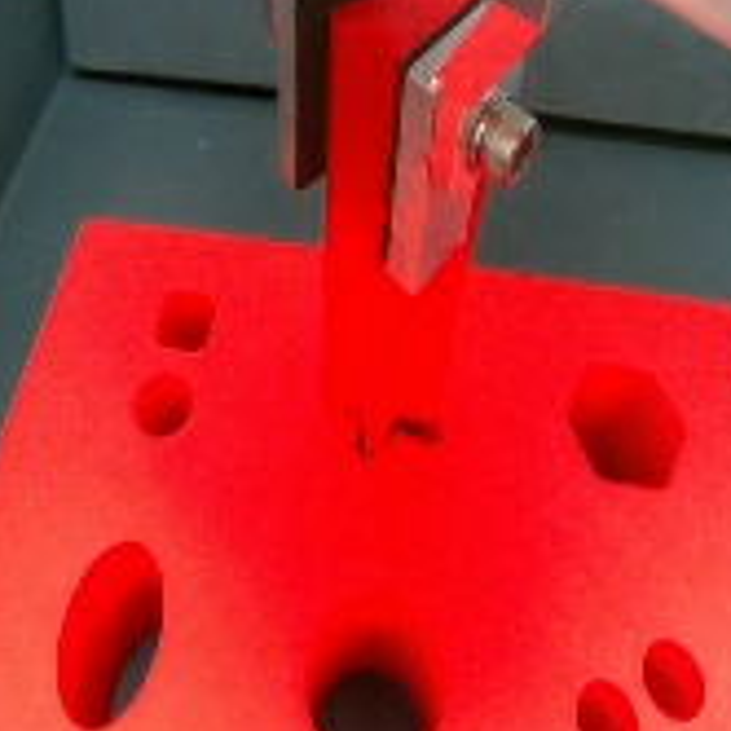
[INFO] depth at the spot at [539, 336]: 8.8 inches.
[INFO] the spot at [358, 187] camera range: 5.7 inches.
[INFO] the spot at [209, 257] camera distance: 9.2 inches.
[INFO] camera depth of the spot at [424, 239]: 5.3 inches.
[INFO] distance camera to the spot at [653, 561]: 7.5 inches.
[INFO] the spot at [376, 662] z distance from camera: 8.3 inches.
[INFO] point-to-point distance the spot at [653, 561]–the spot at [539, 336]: 2.4 inches.
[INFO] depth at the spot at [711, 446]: 8.2 inches.
